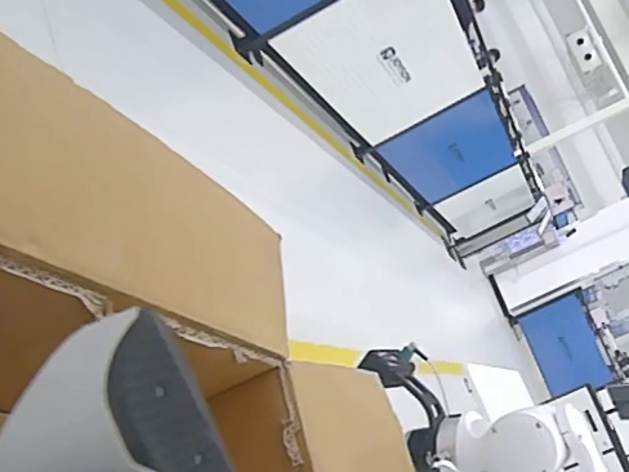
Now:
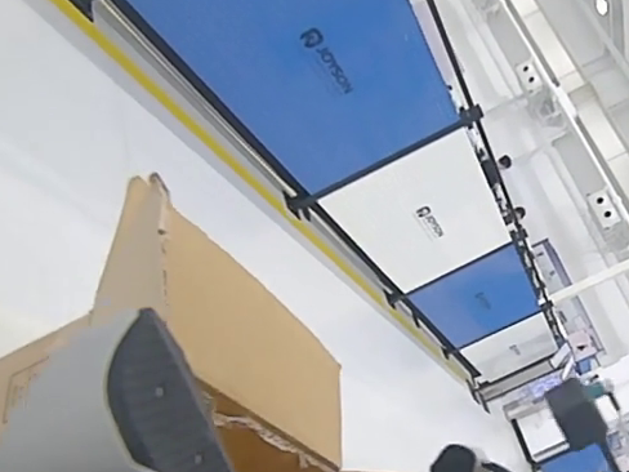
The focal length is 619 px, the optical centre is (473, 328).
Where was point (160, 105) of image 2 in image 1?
out of view
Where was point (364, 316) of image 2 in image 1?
[329, 172]
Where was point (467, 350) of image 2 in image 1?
[441, 205]
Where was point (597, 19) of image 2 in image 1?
out of view
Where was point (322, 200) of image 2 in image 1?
[275, 41]
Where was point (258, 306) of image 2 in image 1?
[164, 172]
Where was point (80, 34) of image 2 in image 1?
out of view
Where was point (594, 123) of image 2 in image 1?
out of view
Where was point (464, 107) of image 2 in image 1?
out of view
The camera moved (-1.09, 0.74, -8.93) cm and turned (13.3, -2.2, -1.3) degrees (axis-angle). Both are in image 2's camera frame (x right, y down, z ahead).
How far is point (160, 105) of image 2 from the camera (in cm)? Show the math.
In image 1: out of view, so can't triangulate
Depth by eye ≈ 228.7 cm
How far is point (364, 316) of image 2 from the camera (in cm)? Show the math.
In image 1: (329, 172)
Lens distortion: small
Corrected for the turn = (329, 172) rotated by (-13.3, 2.2, 1.3) degrees = (360, 317)
Disparity in x = 360 - 364 = -4 px, too small to triangulate
Depth by eye ≈ 368.4 cm
